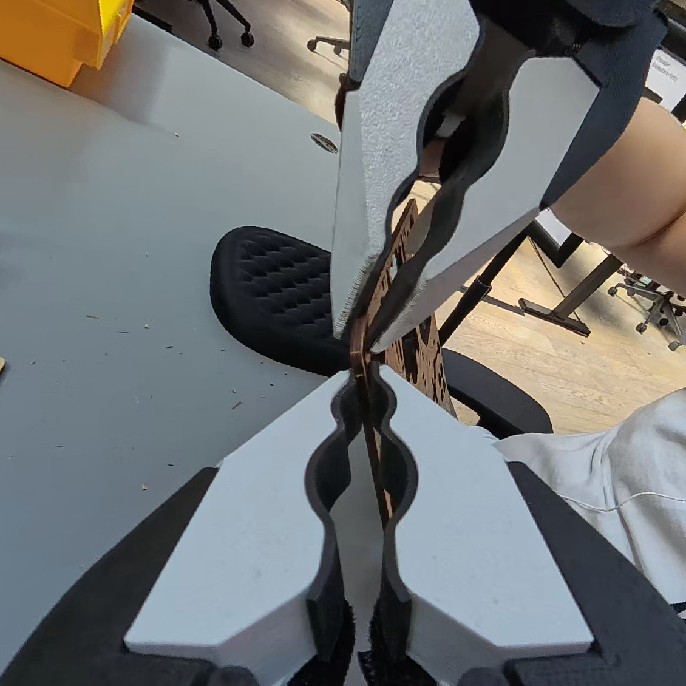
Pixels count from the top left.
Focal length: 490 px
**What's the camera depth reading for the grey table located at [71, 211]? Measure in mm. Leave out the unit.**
324

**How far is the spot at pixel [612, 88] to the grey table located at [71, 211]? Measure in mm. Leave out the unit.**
297

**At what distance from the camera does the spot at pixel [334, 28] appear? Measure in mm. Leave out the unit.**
4685

